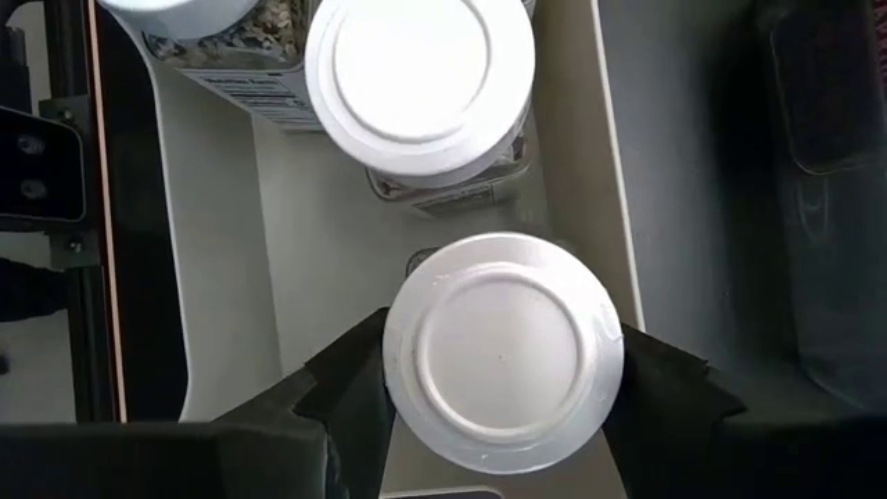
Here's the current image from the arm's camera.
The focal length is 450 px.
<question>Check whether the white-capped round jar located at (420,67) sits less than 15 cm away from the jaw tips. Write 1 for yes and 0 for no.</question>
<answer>1</answer>
